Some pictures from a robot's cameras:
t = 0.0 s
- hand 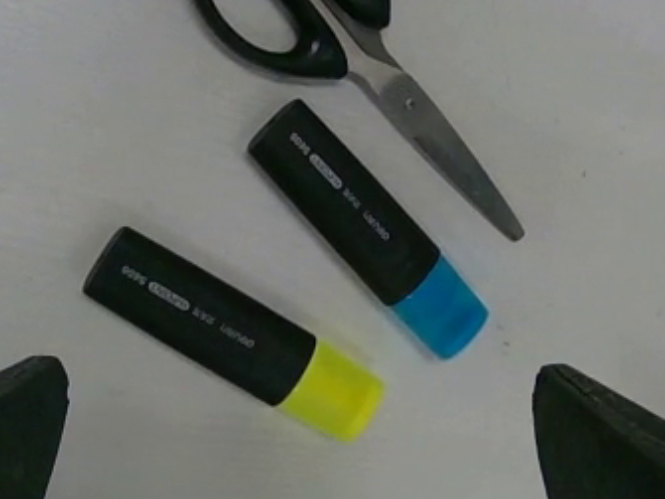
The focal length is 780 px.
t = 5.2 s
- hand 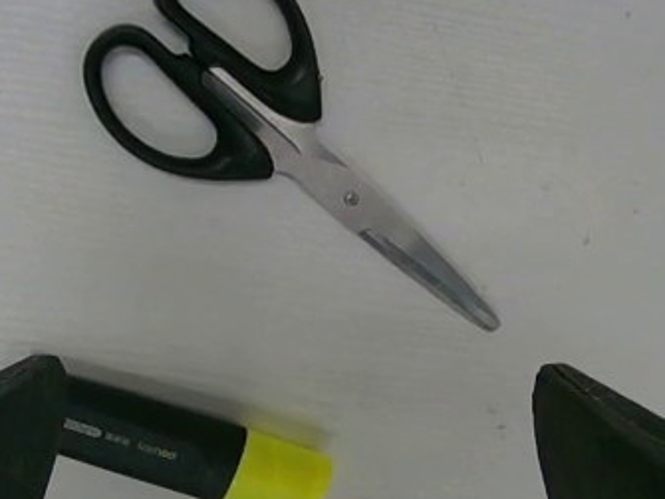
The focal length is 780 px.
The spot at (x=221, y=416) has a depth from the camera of 0.255 metres.
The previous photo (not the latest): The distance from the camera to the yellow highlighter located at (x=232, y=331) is 0.241 metres.
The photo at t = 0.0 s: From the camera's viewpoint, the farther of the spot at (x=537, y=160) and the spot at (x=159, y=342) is the spot at (x=537, y=160).
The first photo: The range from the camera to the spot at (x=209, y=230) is 0.248 metres.
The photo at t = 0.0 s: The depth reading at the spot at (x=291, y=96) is 0.252 metres.
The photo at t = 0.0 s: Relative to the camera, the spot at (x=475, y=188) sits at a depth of 0.284 metres.
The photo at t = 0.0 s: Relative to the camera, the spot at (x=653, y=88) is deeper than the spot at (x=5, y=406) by 0.195 metres.
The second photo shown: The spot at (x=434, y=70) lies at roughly 0.243 metres from the camera.
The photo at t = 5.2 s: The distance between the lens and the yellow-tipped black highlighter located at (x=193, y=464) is 0.241 metres.
